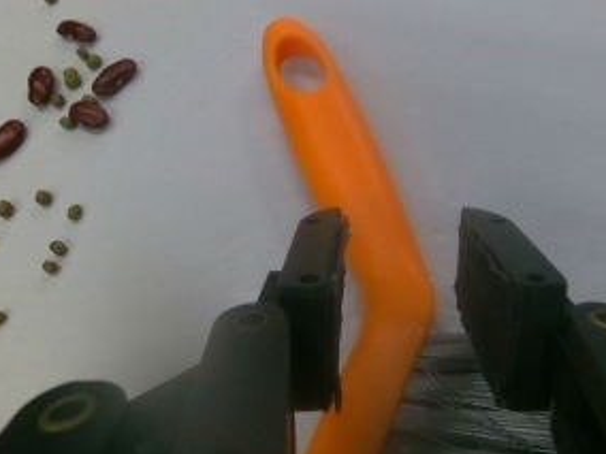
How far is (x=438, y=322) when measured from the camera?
0.388 ft

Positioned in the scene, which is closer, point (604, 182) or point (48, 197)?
point (604, 182)

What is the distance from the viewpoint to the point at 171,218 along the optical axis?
0.153 m

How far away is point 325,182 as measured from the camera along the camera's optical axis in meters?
0.127

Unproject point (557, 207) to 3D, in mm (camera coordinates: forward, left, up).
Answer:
(134, -79, 6)

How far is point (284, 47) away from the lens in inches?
6.38

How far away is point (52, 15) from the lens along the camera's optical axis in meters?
0.194

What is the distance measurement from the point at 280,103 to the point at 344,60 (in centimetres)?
3.2

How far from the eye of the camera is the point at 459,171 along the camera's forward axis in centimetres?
14.4

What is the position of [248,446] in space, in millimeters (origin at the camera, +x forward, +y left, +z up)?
(47, 5, -22)

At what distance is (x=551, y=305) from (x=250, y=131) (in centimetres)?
11.9

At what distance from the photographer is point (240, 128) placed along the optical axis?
0.162 meters

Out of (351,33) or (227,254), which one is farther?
(351,33)

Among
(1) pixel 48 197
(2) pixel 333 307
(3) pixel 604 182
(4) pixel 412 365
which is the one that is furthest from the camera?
(1) pixel 48 197

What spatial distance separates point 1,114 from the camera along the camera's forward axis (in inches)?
7.06

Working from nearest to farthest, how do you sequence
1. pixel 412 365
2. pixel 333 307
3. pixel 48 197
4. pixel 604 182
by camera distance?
pixel 333 307 → pixel 412 365 → pixel 604 182 → pixel 48 197

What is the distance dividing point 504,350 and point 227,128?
0.398 feet

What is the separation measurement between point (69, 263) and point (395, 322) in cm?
10.7

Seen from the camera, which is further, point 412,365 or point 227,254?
point 227,254

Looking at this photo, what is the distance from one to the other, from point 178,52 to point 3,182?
7.4cm

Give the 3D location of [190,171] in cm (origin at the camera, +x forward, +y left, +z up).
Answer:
(15.8, 3.6, 1.8)

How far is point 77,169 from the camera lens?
166mm

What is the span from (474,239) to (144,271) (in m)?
0.103
